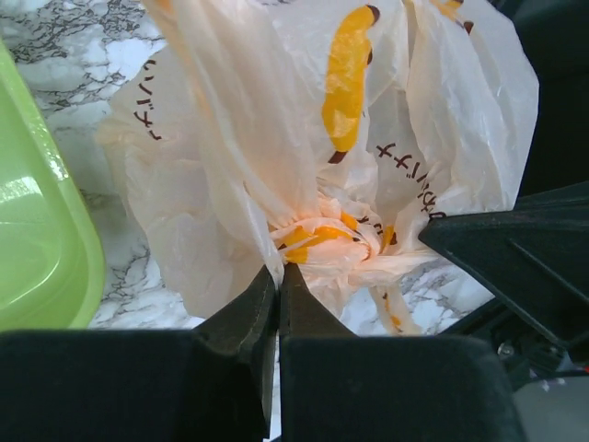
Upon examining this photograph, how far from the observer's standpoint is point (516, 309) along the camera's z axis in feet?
0.547

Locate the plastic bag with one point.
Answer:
(229, 138)

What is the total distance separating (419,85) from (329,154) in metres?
0.057

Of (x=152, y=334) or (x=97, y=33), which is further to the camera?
(x=97, y=33)

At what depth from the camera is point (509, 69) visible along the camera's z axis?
0.170 metres

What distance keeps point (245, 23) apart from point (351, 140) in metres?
0.061

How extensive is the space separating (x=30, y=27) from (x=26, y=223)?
0.133 m

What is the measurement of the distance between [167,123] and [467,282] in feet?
1.317

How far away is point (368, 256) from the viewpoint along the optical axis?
6.61 inches

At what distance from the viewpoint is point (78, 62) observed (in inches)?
10.04

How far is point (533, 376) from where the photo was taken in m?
0.512

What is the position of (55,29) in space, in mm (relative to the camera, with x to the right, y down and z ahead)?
(-168, -136, 248)

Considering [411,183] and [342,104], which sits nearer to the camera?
[342,104]

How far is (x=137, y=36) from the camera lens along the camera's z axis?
268mm

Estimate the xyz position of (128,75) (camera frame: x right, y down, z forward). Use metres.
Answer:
(-0.127, -0.112, 0.269)

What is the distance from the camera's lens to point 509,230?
0.501 ft

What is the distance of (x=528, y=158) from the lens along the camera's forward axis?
0.255m

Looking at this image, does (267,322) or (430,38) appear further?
(430,38)
